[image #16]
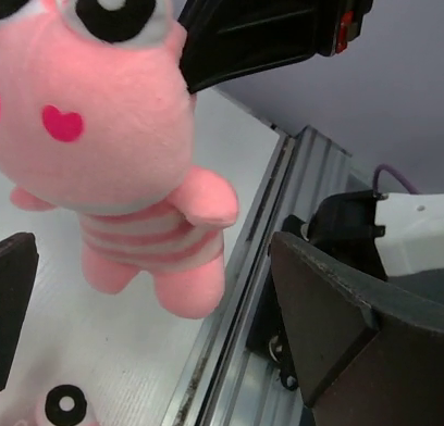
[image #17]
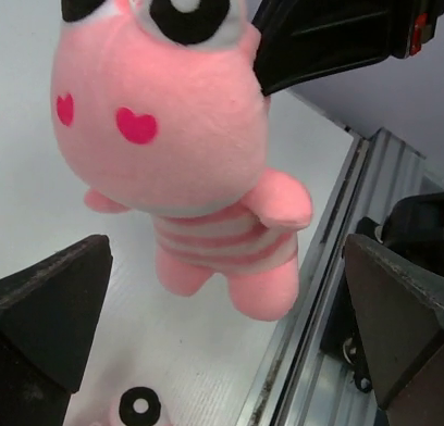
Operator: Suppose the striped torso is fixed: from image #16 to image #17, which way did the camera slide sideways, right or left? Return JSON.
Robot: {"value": "left"}
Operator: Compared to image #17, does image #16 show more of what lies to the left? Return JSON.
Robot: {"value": "no"}
